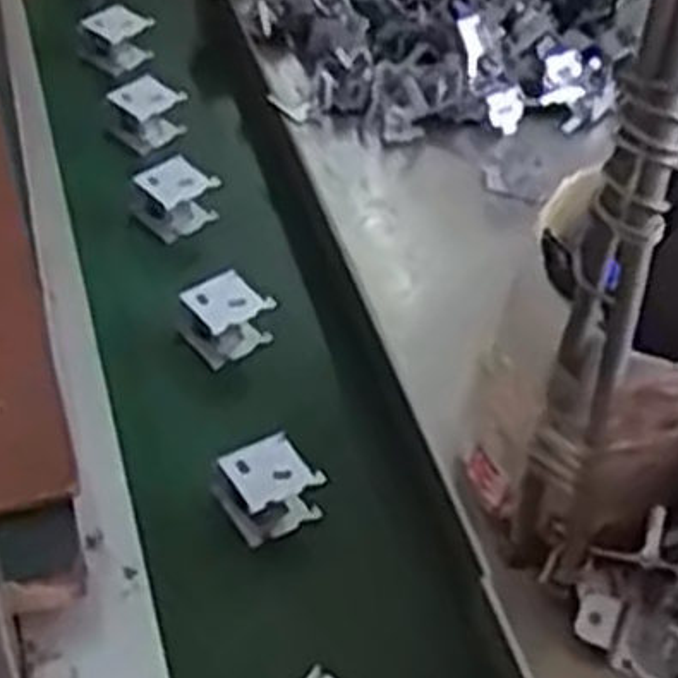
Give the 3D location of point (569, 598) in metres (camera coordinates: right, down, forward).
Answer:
(0.076, 0.086, 0.457)

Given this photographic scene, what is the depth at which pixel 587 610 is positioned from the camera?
17.70 inches

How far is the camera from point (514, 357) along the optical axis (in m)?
0.456

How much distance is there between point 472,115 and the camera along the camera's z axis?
2.205ft

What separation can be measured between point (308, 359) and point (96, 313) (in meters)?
0.096

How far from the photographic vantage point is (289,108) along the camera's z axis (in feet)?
2.219

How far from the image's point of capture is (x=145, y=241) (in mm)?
646

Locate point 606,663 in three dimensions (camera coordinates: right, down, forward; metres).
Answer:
(0.086, 0.105, 0.446)

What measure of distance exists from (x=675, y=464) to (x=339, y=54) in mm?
332

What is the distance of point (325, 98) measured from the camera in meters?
0.678

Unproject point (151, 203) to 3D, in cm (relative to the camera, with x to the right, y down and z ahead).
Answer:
(-9.2, -6.6, 65.4)

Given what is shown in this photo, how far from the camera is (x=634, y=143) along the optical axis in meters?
0.352

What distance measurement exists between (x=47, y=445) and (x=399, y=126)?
0.866ft

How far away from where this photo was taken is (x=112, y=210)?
0.646 m

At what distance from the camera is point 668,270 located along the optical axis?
1.503 feet
